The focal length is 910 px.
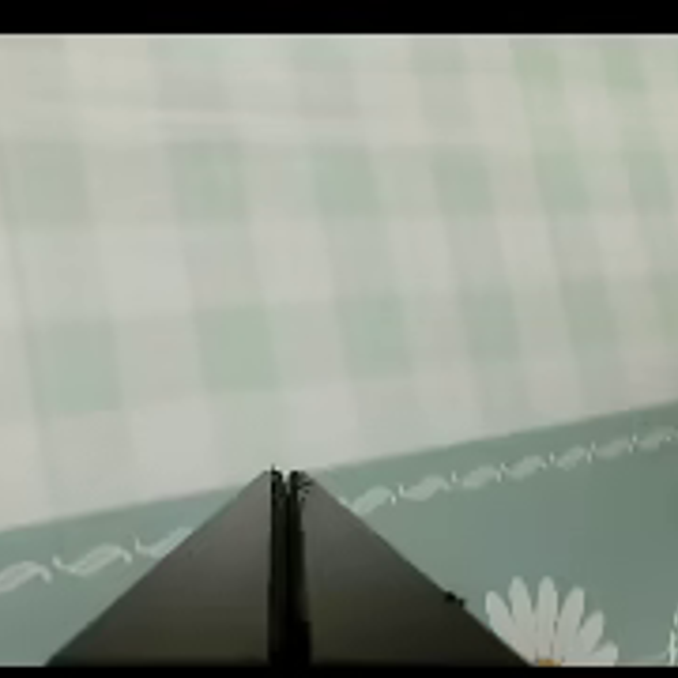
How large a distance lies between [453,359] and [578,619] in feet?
0.506

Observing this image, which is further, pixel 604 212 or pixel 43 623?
pixel 604 212

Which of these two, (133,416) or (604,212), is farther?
(604,212)

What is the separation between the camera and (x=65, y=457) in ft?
1.196

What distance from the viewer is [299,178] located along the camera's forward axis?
1.465ft

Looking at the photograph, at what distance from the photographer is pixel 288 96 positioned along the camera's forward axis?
0.452m

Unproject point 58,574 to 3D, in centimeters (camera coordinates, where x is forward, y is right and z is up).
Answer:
(35.4, -11.2, -9.4)

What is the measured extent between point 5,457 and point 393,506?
184mm

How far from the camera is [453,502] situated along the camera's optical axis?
457mm

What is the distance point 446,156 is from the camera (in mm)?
496

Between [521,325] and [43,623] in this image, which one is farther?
[521,325]

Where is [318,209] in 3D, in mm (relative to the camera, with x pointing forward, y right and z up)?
(449, -10, 64)

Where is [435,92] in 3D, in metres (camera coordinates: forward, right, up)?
(0.501, 0.052, 0.135)

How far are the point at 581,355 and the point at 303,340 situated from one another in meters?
0.179

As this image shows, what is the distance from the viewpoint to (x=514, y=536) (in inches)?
18.60

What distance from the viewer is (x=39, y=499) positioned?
0.356 m

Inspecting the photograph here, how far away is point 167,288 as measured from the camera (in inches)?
15.78

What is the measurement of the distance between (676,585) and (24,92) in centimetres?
43.3

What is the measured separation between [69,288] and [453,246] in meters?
0.208

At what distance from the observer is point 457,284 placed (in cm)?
48.4

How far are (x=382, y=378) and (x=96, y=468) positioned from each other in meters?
0.150
